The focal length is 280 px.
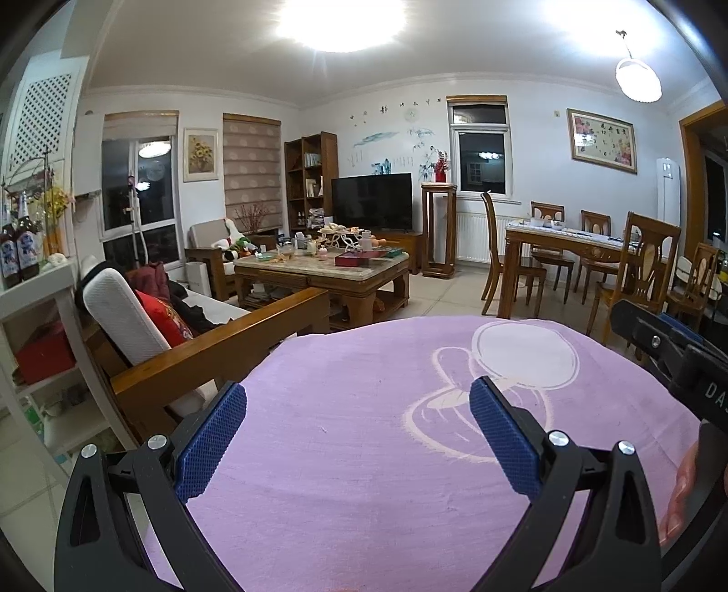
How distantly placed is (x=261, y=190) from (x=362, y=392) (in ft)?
13.421

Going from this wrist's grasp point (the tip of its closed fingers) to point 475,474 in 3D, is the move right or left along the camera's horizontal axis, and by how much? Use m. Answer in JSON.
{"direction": "right", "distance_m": 0.096}

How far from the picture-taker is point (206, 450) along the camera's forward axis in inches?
2.87

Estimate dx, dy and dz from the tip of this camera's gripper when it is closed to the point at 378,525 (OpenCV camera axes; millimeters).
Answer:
(14, 116, 18)

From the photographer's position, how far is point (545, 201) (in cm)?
267.2

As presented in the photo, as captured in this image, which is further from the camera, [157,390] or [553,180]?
[553,180]

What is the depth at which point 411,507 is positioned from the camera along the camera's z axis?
6.41 inches

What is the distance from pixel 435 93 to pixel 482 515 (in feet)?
13.477

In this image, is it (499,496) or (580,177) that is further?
(580,177)

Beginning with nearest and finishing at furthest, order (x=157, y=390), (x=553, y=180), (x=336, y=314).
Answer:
(x=157, y=390) → (x=336, y=314) → (x=553, y=180)

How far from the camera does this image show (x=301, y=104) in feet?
12.337

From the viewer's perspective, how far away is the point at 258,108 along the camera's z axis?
324.2 cm

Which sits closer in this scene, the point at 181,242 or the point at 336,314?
the point at 336,314

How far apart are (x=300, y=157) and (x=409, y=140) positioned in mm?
1679

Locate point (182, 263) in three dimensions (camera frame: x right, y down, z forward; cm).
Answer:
(-211.4, -48.6, 287.0)

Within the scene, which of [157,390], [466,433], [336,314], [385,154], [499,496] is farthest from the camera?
[385,154]

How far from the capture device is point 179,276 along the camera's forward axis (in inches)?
112.13

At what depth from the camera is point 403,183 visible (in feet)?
10.454

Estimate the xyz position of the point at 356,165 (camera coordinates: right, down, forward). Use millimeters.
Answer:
(-44, -2023, 3774)

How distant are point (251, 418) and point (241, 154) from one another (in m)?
4.048

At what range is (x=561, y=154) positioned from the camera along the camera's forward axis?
2354 mm

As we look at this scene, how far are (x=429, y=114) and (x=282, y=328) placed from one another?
3.498 m

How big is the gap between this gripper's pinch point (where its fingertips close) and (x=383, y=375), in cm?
20.0

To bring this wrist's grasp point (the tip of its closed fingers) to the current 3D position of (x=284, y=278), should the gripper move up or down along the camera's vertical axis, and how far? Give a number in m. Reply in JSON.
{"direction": "up", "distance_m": 0.224}

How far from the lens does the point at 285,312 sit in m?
0.978

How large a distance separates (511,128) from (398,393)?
12.091 feet

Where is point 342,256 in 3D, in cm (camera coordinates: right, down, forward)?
(-11.6, -33.6, 194.0)
